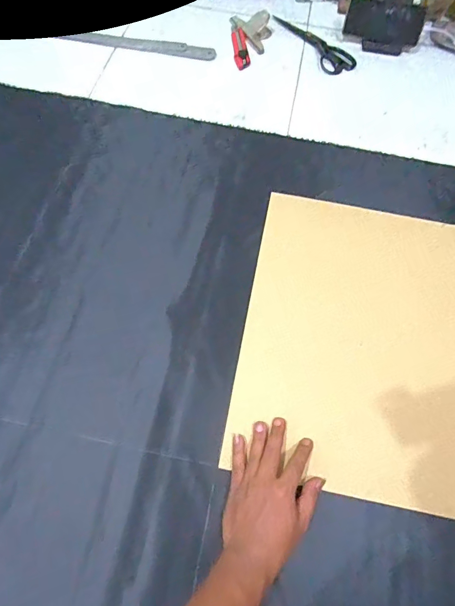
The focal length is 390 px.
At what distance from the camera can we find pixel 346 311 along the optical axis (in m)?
0.57

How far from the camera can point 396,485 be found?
18.99 inches

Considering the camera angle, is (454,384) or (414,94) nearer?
(454,384)

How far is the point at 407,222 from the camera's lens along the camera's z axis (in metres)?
0.64

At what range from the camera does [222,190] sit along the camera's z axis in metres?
0.67

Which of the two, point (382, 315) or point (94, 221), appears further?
point (94, 221)

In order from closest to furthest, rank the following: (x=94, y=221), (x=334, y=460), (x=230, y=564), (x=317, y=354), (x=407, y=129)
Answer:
(x=230, y=564)
(x=334, y=460)
(x=317, y=354)
(x=94, y=221)
(x=407, y=129)

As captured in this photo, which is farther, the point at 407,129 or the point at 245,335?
the point at 407,129

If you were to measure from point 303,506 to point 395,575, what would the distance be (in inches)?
4.94

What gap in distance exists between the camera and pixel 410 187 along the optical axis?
715 mm

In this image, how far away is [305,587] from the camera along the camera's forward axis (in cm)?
43.6

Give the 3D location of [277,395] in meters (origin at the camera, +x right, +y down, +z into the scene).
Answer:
(0.069, 0.126, 0.529)

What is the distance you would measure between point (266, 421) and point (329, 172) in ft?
1.54

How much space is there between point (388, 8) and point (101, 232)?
75.1 centimetres

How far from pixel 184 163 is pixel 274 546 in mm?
592

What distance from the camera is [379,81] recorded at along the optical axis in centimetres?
79.7

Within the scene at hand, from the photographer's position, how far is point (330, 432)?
0.51 m

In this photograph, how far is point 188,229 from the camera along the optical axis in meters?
0.65

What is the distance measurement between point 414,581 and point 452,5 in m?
1.13

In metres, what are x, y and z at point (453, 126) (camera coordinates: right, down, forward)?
(0.432, -0.337, 0.741)

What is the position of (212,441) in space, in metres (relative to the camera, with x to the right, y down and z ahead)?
(-0.019, 0.177, 0.493)

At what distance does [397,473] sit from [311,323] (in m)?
0.22

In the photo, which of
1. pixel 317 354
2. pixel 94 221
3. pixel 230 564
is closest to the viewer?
pixel 230 564
